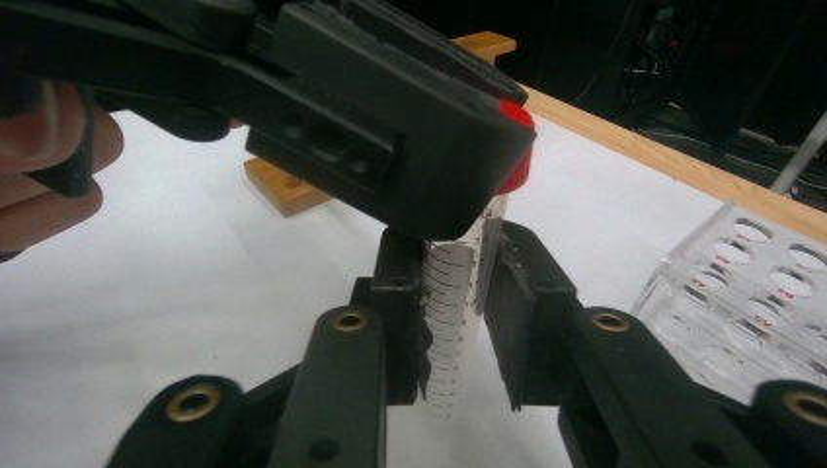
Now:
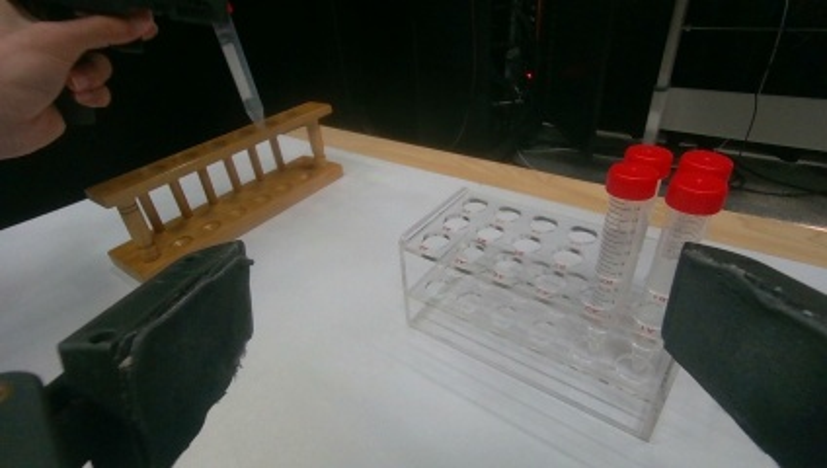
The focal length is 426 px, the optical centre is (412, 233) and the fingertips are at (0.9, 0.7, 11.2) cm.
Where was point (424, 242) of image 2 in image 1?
[697, 275]
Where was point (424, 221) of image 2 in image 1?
[691, 240]
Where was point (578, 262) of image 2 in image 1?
out of view
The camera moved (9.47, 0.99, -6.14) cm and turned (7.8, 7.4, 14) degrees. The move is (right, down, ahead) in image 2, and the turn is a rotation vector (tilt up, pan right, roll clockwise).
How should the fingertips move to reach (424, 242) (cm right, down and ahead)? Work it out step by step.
Match in image 1: (697, 275)
Lens distortion: small
With the camera's turn undone = (697, 275) rotated by (-7.8, -7.4, -14) degrees = (635, 269)
Parallax in x = 635 - 424 = 211 px
Pixels from centre = 635 - 412 = 223 px
Depth = (focal length × move right - pixels from centre × move ahead) / parallax = (426 × 9.47 - 223 × (-6.14)) / 211 = (4034.22 - (-1369.22)) / 211 = 5403.44 / 211 = 25.6 cm
Right of the camera = (x - centre x) × depth / focal length = (424 - 412) × 25.6 / 426 = 0.7 cm
Down from the camera = (y - centre y) × depth / focal length = (242 - 233) × 25.6 / 426 = 0.5 cm
Offset = (right, down, depth) - fingertips = (0.7, 0.5, 25.6) - (0.9, 0.7, 11.2) = (-0.2, -0.2, 14.4) cm
Between the fingers? no
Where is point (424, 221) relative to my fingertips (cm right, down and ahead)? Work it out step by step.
Match in image 1: (691, 240)
Lens distortion: small
With the camera's turn undone = (691, 240) rotated by (-7.8, -7.4, -14) degrees = (620, 238)
Parallax in x = 620 - 424 = 196 px
Pixels from centre = 620 - 412 = 208 px
Depth = (focal length × move right - pixels from centre × move ahead) / parallax = (426 × 9.47 - 208 × (-6.14)) / 196 = (4034.22 - (-1277.12)) / 196 = 5311.34 / 196 = 27.1 cm
Right of the camera = (x - centre x) × depth / focal length = (424 - 412) × 27.1 / 426 = 0.8 cm
Down from the camera = (y - centre y) × depth / focal length = (221 - 233) × 27.1 / 426 = -0.8 cm
Offset = (right, down, depth) - fingertips = (0.8, -0.8, 27.1) - (0.9, 0.7, 11.2) = (-0.1, -1.5, 15.9) cm
Between the fingers? no
